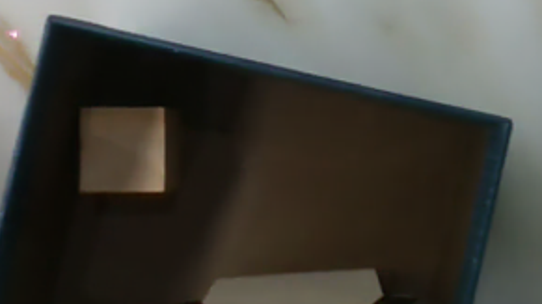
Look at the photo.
Operator: Estimate the small pale wooden cube at (123, 131)'s real width, not how big it looks in the image. A rough figure will do. Reply in plain English.
Robot: About 0.03 meters.
